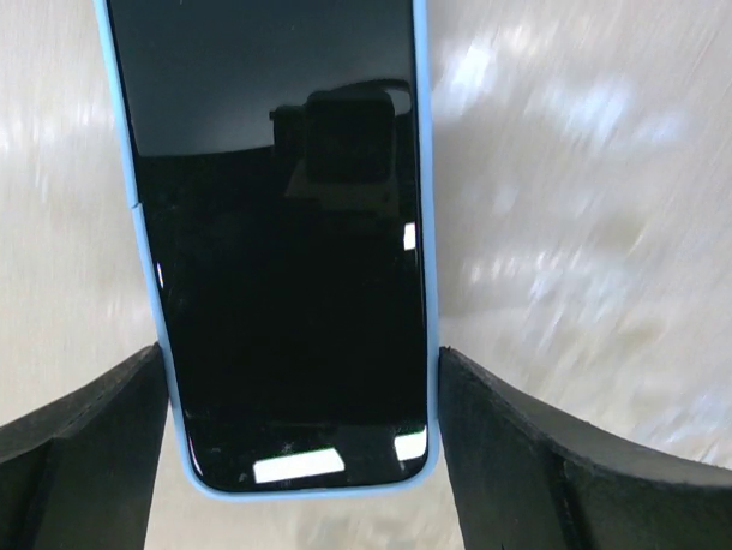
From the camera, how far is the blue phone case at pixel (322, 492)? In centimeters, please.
14.6
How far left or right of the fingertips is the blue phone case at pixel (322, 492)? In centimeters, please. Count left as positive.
-0.6
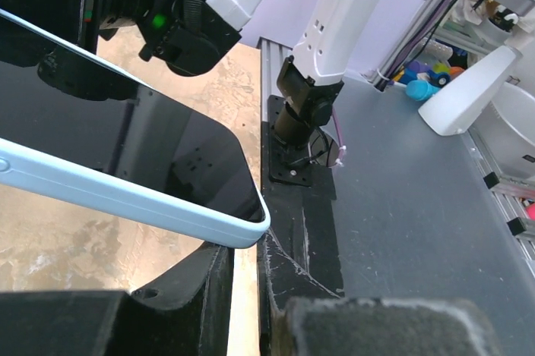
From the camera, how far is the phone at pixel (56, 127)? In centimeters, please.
9.6
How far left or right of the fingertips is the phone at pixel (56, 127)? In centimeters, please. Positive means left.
5.3
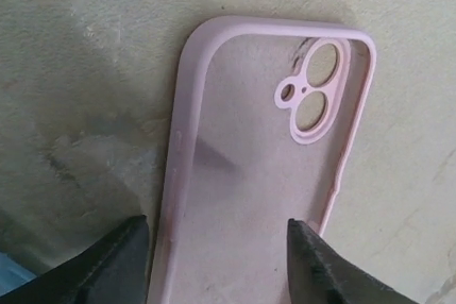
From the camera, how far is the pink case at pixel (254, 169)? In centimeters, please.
17.2
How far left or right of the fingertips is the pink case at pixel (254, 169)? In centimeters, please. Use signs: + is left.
-1.3
